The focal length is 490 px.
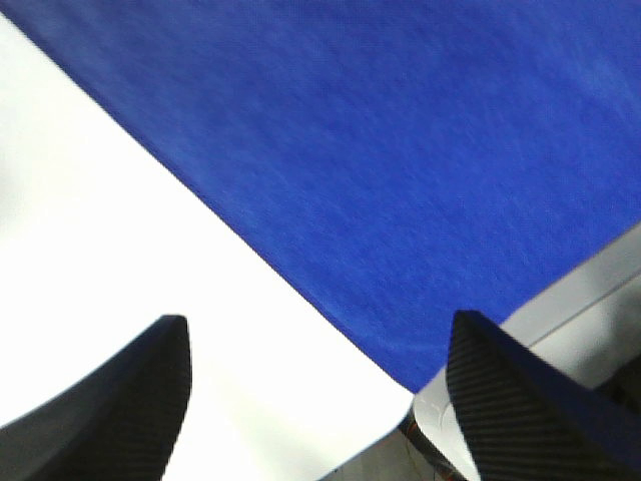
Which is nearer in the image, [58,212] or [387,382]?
[58,212]

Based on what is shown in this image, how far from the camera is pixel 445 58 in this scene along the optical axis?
0.234 metres

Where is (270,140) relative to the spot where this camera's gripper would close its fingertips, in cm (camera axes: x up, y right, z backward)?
(7.1, -2.4, -12.7)

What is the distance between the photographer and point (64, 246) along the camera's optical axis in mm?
270

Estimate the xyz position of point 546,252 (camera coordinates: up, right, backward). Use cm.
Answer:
(-1.8, 12.3, -27.0)

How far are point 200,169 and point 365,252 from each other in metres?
0.098

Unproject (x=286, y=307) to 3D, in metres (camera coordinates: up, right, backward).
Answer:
(-0.051, -0.018, -0.285)

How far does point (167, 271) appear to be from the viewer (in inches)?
10.87

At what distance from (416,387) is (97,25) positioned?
0.259 metres

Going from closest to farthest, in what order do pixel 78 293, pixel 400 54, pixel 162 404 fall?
pixel 162 404 → pixel 400 54 → pixel 78 293

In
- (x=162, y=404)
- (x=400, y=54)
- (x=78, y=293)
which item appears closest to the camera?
(x=162, y=404)

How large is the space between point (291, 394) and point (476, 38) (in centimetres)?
22.5

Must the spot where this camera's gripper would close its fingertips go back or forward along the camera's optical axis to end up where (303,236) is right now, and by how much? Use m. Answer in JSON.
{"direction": "forward", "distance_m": 0.147}

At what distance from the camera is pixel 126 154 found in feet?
0.824

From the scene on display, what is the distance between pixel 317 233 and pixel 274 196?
0.031 metres

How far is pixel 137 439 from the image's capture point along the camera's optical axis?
8.8 cm

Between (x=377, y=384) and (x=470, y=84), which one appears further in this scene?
(x=377, y=384)

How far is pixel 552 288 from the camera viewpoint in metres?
0.277

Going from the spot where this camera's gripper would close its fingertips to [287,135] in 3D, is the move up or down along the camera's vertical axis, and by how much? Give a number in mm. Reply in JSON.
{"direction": "up", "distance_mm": 73}

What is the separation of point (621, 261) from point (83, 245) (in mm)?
289

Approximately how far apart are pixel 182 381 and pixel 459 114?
0.613 feet

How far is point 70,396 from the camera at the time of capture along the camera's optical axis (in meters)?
0.081

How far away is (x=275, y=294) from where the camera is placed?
282 millimetres

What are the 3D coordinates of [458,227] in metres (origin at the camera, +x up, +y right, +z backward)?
(-0.005, 0.075, -0.265)

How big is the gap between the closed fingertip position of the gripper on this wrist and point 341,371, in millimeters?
190

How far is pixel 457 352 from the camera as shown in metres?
0.114
